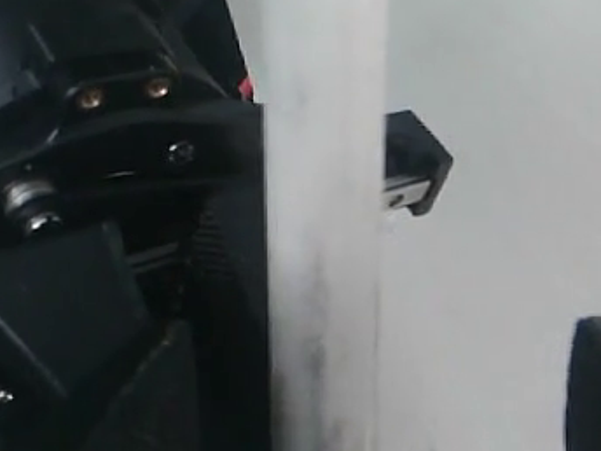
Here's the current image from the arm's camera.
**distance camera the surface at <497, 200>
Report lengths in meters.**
0.438 metres

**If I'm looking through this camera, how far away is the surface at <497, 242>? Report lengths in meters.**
0.425 metres

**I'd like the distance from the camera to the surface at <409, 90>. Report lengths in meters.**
0.551 metres

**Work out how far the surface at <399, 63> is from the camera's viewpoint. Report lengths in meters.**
0.576 metres

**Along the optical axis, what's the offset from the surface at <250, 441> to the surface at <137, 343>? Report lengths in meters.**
-0.041 metres

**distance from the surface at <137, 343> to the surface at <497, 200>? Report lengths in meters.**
0.351 metres

